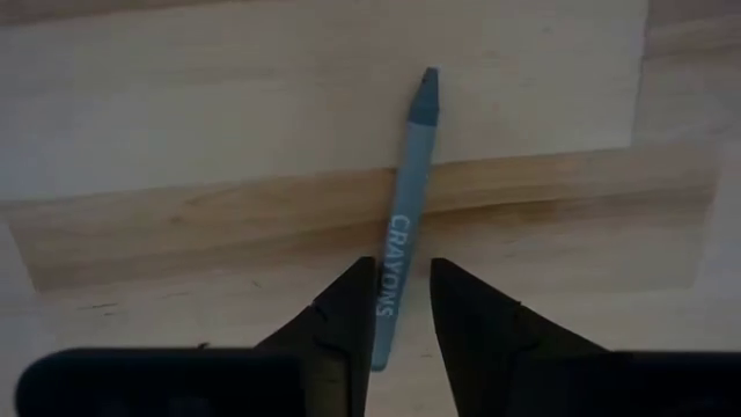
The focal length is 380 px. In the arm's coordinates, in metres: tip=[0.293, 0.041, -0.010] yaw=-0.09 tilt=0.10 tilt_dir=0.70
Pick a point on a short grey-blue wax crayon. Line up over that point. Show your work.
Short grey-blue wax crayon: pixel (403, 220)
Going straight down, the gripper lands at: (407, 275)
Error right in the picture ≈ -0.002 m
Error up in the picture ≈ 0.018 m
Picture right, in the arm's axes = (cos(yaw), sin(yaw)) = (cos(-0.09), sin(-0.09)) = (0.996, -0.090)
Picture up, in the arm's axes = (-sin(yaw), cos(yaw)) = (0.090, 0.996)
Move = error right · picture right + error up · picture up = -0.002 · (0.996, -0.090) + 0.018 · (0.090, 0.996) = (0.000, 0.018) m
Target = tip + move = (0.293, 0.041) + (0.000, 0.018) = (0.293, 0.059) m
Distance to move = √(0.000² + 0.018²) = 0.018 m
Lined up already (within 0.02 m)? 0.018 < 0.02, so yes
